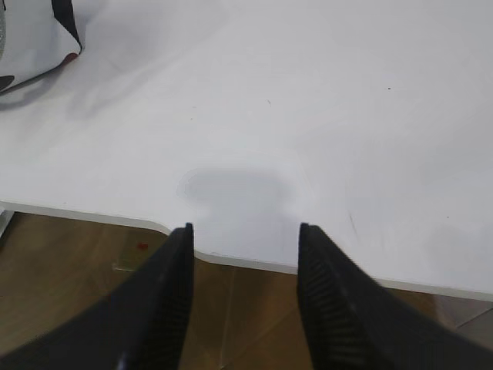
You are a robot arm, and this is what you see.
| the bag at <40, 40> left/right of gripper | left |
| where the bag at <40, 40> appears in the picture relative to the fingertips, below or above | above |
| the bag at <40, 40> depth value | 42.0 centimeters |
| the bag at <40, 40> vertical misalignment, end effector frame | up: 3.0 centimeters |
